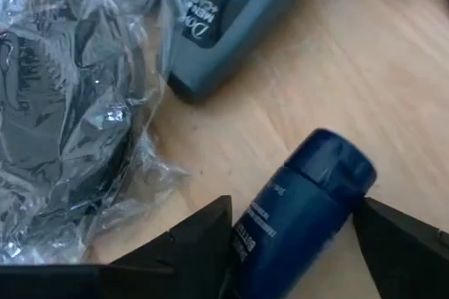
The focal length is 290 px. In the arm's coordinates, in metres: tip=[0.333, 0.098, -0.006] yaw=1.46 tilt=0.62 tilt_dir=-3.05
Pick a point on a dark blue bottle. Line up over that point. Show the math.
Dark blue bottle: pixel (302, 209)
Spot straight below the gripper: (290, 207)
Error right in the picture ≈ 0.004 m
Error up in the picture ≈ -0.003 m
Picture right, in the arm's axes = (cos(yaw), sin(yaw)) = (cos(1.46), sin(1.46)) = (0.111, 0.994)
Picture up, in the arm's axes = (-sin(yaw), cos(yaw)) = (-0.994, 0.111)
Move = error right · picture right + error up · picture up = 0.004 · (0.111, 0.994) + (-0.003) · (-0.994, 0.111) = (0.003, 0.004) m
Goal = tip + move = (0.333, 0.098) + (0.003, 0.004) = (0.336, 0.102) m
Distance to move = √(0.003² + 0.004²) = 0.005 m
Already lined up (within 0.02 m)? 0.005 < 0.02, so yes
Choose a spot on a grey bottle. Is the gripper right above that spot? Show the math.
Grey bottle: pixel (220, 34)
Spot straight below the gripper: (290, 207)
Error right in the picture ≈ -0.026 m
Error up in the picture ≈ 0.067 m
Picture right, in the arm's axes = (cos(yaw), sin(yaw)) = (cos(1.46), sin(1.46)) = (0.111, 0.994)
Picture up, in the arm's axes = (-sin(yaw), cos(yaw)) = (-0.994, 0.111)
Move = error right · picture right + error up · picture up = -0.026 · (0.111, 0.994) + 0.067 · (-0.994, 0.111) = (-0.069, -0.018) m
Goal = tip + move = (0.333, 0.098) + (-0.069, -0.018) = (0.264, 0.080) m
Distance to move = √((-0.069)² + (-0.018)²) = 0.071 m
Lined up (within 0.02 m)? 0.071 ≥ 0.02, so no
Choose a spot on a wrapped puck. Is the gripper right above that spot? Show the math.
Wrapped puck: pixel (53, 113)
Spot straight below the gripper: (290, 207)
Error right in the picture ≈ -0.088 m
Error up in the picture ≈ 0.034 m
Picture right, in the arm's axes = (cos(yaw), sin(yaw)) = (cos(1.46), sin(1.46)) = (0.111, 0.994)
Picture up, in the arm's axes = (-sin(yaw), cos(yaw)) = (-0.994, 0.111)
Move = error right · picture right + error up · picture up = -0.088 · (0.111, 0.994) + 0.034 · (-0.994, 0.111) = (-0.044, -0.084) m
Goal = tip + move = (0.333, 0.098) + (-0.044, -0.084) = (0.289, 0.014) m
Distance to move = √((-0.044)² + (-0.084)²) = 0.095 m
Lined up (within 0.02 m)? 0.095 ≥ 0.02, so no
